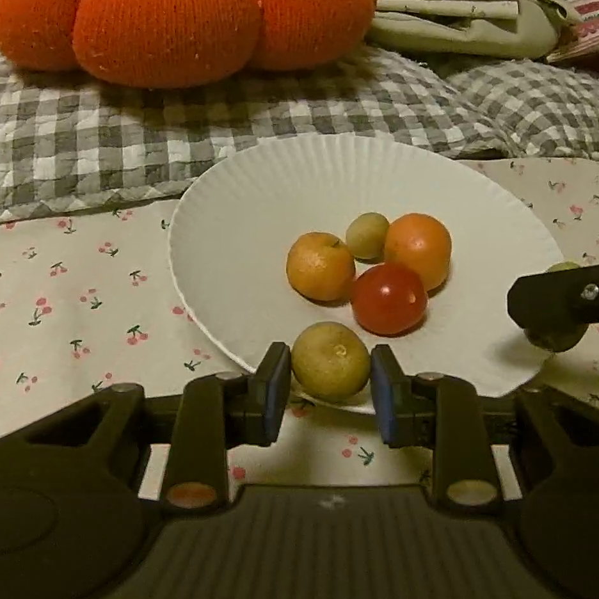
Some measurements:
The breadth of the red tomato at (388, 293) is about 3.6 cm.
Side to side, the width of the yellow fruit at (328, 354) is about 2.3 cm.
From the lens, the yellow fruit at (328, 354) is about 14.4 cm away.
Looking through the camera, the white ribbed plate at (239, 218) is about 26.2 cm away.
